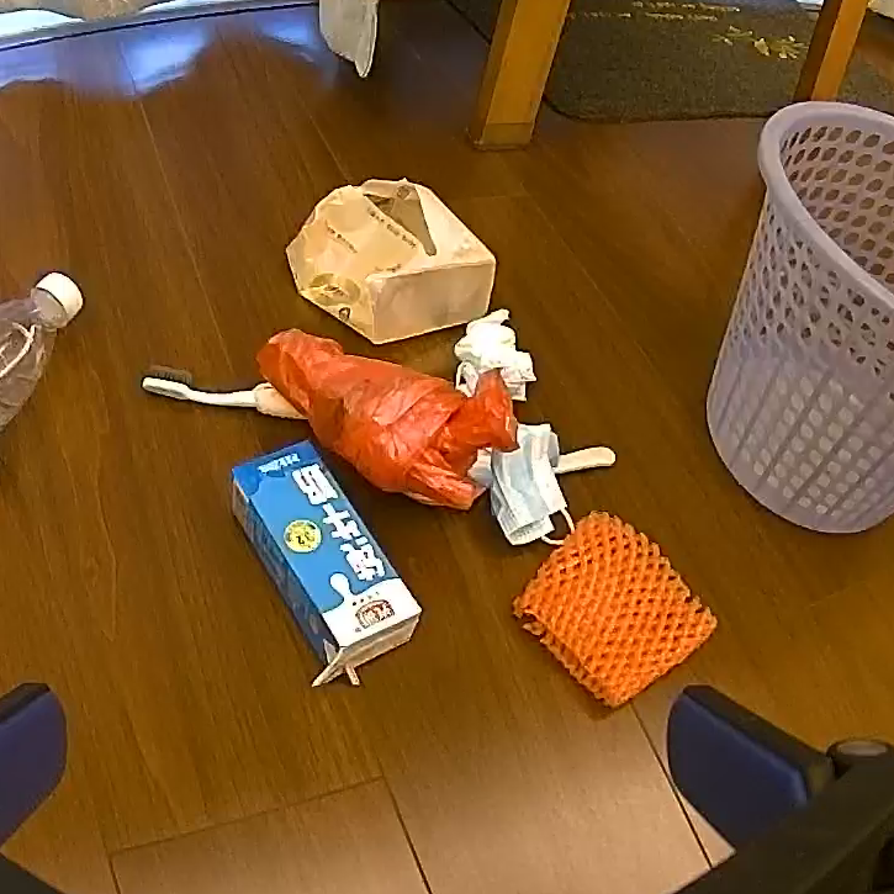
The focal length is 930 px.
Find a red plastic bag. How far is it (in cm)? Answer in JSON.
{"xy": [392, 416], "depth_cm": 49.4}
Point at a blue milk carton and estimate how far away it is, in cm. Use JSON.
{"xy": [324, 562], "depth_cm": 47.7}
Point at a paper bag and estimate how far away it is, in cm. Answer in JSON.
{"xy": [392, 259], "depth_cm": 60.6}
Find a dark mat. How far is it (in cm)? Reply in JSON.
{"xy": [662, 38], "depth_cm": 97.2}
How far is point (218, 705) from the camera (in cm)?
46.8
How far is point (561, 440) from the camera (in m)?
0.595
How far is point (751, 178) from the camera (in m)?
0.817
